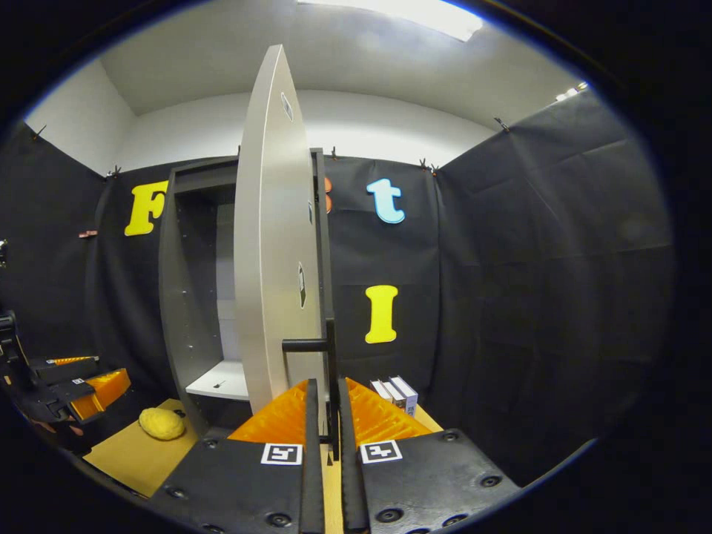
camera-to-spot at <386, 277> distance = 1.052 metres
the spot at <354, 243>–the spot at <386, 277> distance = 0.221 metres
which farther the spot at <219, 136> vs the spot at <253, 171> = The spot at <219, 136>
